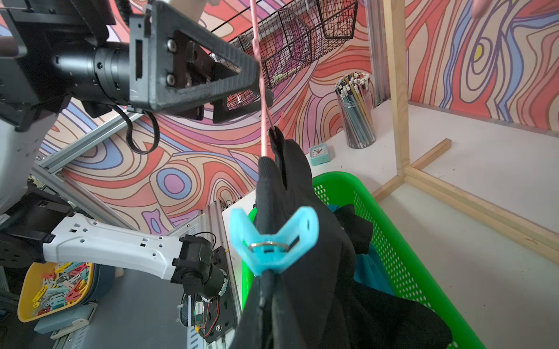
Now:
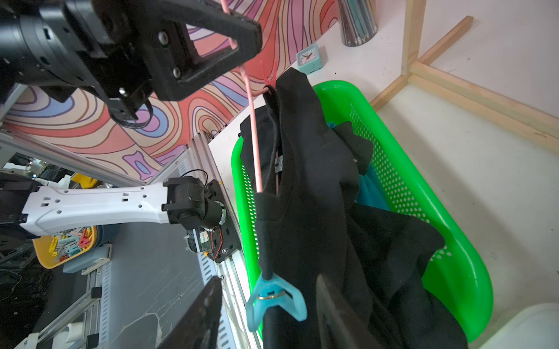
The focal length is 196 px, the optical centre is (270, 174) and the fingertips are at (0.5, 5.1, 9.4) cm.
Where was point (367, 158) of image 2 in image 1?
[367, 237]
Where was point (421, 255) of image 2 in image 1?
[428, 346]
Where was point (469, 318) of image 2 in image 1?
out of view
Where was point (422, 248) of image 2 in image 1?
[429, 340]
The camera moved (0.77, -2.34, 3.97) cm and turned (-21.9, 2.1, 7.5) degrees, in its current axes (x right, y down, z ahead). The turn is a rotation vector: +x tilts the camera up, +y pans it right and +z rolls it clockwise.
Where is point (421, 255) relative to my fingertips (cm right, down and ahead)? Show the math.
Same point in image 1: (428, 346)
Lens distortion: small, but non-square pixels can throw off triangulation
Depth by eye ≈ 20.4 cm
Right of the camera ≈ 15.9 cm
Down from the camera ≈ 7.9 cm
Offset = (right, down, depth) − fingertips = (15.9, 7.9, 20.4) − (0.5, 5.1, 9.4) = (15.4, 2.8, 11.0) cm
Between the fingers? no
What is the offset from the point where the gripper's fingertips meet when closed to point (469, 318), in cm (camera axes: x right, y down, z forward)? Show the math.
Same point in image 1: out of view, so can't triangulate
Depth by eye ≈ 18.5 cm
Right of the camera ≈ 18.9 cm
Down from the camera ≈ 12.7 cm
Offset = (right, down, depth) − fingertips = (18.9, 12.7, 18.5) − (0.5, 5.1, 9.4) = (18.4, 7.6, 9.1) cm
Between the fingers? no
